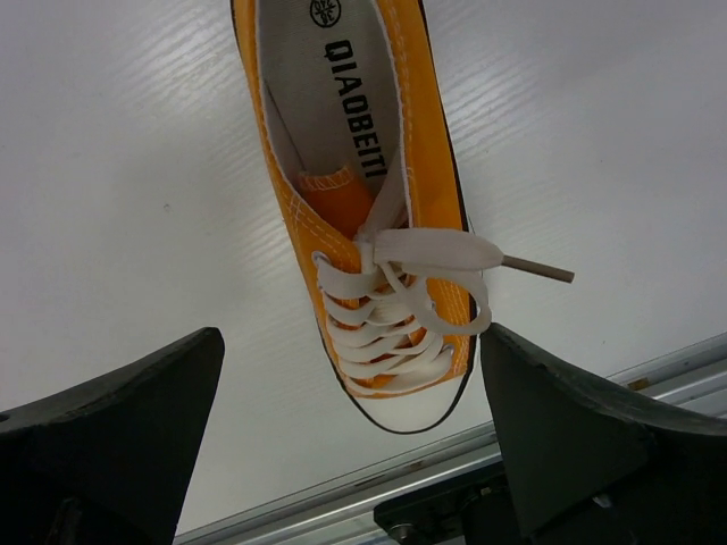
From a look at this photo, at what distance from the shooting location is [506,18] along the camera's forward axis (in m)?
0.179

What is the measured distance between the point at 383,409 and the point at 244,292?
0.098m

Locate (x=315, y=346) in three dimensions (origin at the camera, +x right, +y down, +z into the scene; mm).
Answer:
(-30, 43, 271)

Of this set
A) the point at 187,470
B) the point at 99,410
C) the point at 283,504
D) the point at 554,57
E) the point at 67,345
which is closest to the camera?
the point at 99,410

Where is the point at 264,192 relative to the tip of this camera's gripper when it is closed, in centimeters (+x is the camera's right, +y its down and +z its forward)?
(-4.3, -5.9, 6.5)

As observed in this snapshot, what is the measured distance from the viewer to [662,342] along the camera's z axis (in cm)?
28.4

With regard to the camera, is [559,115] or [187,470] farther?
[559,115]

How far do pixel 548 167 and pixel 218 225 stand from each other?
0.163 meters

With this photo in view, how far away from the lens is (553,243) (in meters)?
0.240

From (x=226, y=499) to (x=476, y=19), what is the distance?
0.368 metres

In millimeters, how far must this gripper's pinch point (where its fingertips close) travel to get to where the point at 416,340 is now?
53

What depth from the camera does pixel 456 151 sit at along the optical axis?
0.209m

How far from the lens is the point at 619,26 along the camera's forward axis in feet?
0.600

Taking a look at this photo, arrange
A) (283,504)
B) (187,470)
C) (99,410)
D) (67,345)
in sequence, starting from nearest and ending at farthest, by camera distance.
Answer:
(99,410)
(187,470)
(67,345)
(283,504)

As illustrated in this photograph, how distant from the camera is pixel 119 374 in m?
0.099

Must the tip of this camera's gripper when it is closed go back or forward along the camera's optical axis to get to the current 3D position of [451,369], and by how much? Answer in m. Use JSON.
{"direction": "forward", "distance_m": 0.065}

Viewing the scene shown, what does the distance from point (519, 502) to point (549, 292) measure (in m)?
0.168

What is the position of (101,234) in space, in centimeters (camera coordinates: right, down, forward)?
(-13.2, -2.1, 22.2)

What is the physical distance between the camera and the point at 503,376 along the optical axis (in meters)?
0.122

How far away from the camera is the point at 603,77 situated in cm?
19.4

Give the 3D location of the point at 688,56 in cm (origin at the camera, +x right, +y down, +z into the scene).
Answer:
(13.9, -9.4, 19.1)

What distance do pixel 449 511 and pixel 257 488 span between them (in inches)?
6.04

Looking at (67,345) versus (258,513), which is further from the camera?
(258,513)

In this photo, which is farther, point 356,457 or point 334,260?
point 356,457

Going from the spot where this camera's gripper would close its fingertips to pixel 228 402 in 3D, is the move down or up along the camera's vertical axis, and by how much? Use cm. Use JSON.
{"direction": "down", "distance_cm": 6.4}

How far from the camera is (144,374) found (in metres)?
0.099

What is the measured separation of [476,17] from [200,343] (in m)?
0.161
